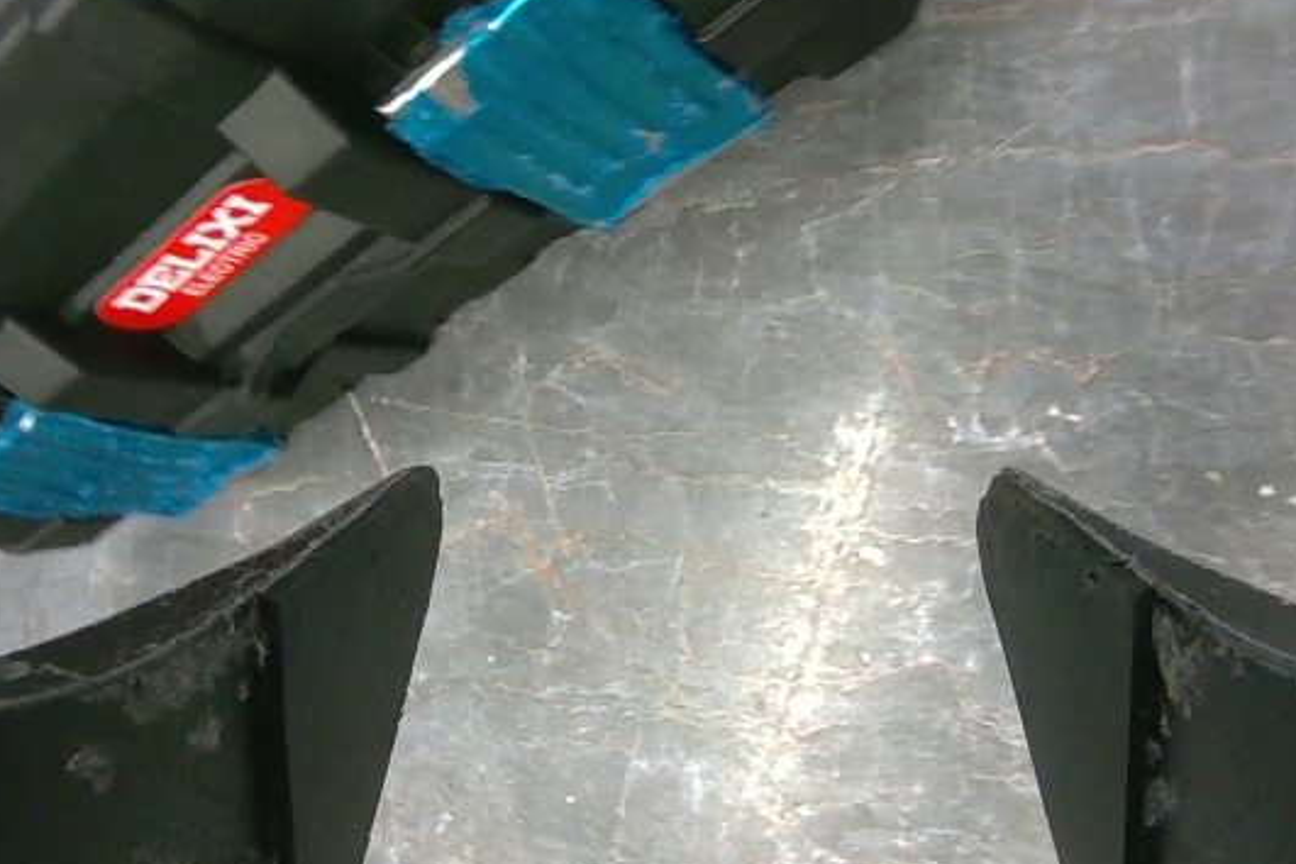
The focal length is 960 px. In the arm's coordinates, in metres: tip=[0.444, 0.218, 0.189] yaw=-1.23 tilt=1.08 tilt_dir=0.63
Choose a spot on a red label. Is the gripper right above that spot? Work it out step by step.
Red label: pixel (247, 216)
Spot straight below the gripper: (961, 488)
Gap right in the picture ≈ -0.172 m
Gap up in the picture ≈ 0.079 m
Picture right, in the arm's axes = (cos(yaw), sin(yaw)) = (cos(-1.23), sin(-1.23)) = (0.334, -0.942)
Picture up, in the arm's axes = (-sin(yaw), cos(yaw)) = (0.942, 0.334)
Move = gap right × picture right + gap up × picture up = -0.172 × (0.334, -0.942) + 0.079 × (0.942, 0.334) = (0.017, 0.188) m
Goal = tip + move = (0.444, 0.218) + (0.017, 0.188) = (0.461, 0.406) m
Distance to move = √(0.017² + 0.188²) = 0.189 m
Lined up (within 0.02 m)? 0.189 ≥ 0.02, so no
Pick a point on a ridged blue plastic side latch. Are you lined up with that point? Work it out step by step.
Ridged blue plastic side latch: pixel (567, 93)
Spot straight below the gripper: (961, 488)
Gap right in the picture ≈ -0.069 m
Gap up in the picture ≈ 0.100 m
Picture right, in the arm's axes = (cos(yaw), sin(yaw)) = (cos(-1.23), sin(-1.23)) = (0.334, -0.942)
Picture up, in the arm's axes = (-sin(yaw), cos(yaw)) = (0.942, 0.334)
Move = gap right × picture right + gap up × picture up = -0.069 × (0.334, -0.942) + 0.100 × (0.942, 0.334) = (0.071, 0.098) m
Goal = tip + move = (0.444, 0.218) + (0.071, 0.098) = (0.515, 0.316) m
Distance to move = √(0.071² + 0.098²) = 0.121 m
Lined up (within 0.02 m)? 0.121 ≥ 0.02, so no
